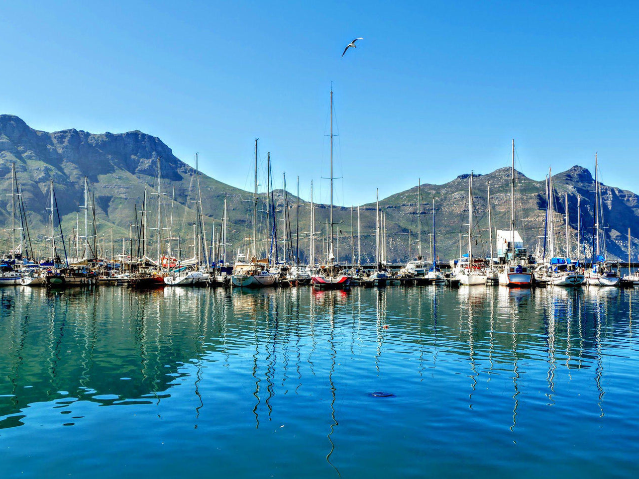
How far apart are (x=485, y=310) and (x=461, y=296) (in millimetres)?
22821

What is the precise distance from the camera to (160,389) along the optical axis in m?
19.7

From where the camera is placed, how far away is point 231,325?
3923 centimetres

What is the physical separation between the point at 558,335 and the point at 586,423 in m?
20.6

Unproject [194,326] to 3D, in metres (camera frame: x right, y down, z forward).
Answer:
(-9.36, 6.52, 38.78)

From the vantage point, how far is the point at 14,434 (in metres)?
14.5

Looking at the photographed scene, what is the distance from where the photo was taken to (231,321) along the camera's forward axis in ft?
137

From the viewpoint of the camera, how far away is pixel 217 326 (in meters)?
38.7

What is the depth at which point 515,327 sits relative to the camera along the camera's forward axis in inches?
1549

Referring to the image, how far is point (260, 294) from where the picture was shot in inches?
2959

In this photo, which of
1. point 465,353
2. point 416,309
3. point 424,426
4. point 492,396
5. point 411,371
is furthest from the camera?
point 416,309

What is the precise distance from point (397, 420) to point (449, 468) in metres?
3.64

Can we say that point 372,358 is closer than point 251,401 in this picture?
No

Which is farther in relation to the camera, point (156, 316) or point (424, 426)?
point (156, 316)

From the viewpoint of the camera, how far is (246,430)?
1514 centimetres

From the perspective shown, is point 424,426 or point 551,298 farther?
point 551,298

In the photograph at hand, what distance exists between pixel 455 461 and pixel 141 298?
2373 inches

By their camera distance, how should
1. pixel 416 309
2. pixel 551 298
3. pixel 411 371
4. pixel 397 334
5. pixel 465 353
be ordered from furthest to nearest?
pixel 551 298, pixel 416 309, pixel 397 334, pixel 465 353, pixel 411 371

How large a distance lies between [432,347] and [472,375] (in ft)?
23.6

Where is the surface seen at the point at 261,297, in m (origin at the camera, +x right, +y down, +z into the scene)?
(-7.66, 7.72, 68.37)

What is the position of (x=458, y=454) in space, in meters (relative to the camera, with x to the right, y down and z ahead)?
(3.55, 5.51, 13.37)

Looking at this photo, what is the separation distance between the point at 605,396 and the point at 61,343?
91.0 feet

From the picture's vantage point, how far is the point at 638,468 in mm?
12696
